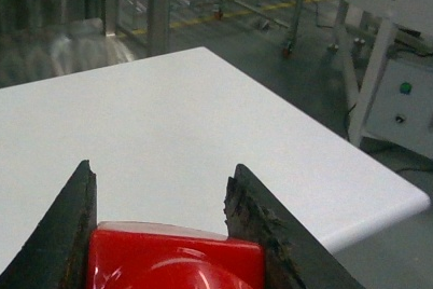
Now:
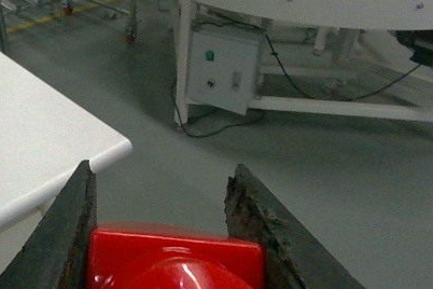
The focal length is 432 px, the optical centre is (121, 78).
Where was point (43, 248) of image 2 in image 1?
on the gripper
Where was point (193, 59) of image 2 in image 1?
[382, 89]
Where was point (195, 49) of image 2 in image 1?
[387, 78]
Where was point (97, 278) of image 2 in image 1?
moved
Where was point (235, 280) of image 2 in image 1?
on the gripper
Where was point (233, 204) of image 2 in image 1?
on the gripper
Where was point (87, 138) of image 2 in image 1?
[373, 183]
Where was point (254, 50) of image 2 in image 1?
out of view
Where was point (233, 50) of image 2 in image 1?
out of view
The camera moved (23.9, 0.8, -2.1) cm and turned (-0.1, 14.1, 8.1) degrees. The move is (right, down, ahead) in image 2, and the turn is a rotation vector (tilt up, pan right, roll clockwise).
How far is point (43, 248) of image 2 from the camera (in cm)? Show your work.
Same point in image 1: it moves with the camera, so can't triangulate
Depth ≈ 6.9 cm
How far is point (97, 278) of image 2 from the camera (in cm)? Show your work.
Same point in image 1: it moved, so can't triangulate
Depth ≈ 8.2 cm
